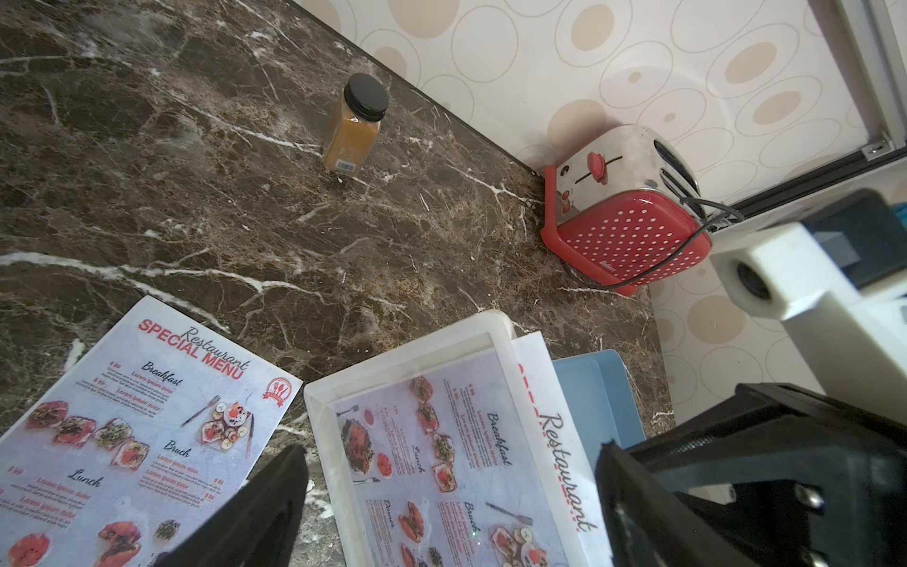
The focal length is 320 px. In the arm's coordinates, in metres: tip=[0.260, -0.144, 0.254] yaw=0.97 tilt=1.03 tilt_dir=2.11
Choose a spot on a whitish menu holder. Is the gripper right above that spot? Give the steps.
Whitish menu holder: pixel (480, 333)
Where the gripper would land: (290, 446)
Offset right in the picture ≈ 0.051 m
Offset up in the picture ≈ 0.056 m
Picture right, in the arm's axes = (cos(yaw), sin(yaw)) = (cos(0.97), sin(0.97)) = (0.565, 0.825)
Picture up, in the arm's axes = (-sin(yaw), cos(yaw)) = (-0.825, 0.565)
Move = offset right × picture right + offset up × picture up = 0.051 × (0.565, 0.825) + 0.056 × (-0.825, 0.565) = (-0.017, 0.074) m
Target = tip + move = (0.260, -0.144) + (-0.017, 0.074) = (0.243, -0.070) m
Distance to move = √((-0.017)² + 0.074²) = 0.076 m
Lined up (within 0.02 m)? 0.076 ≥ 0.02, so no
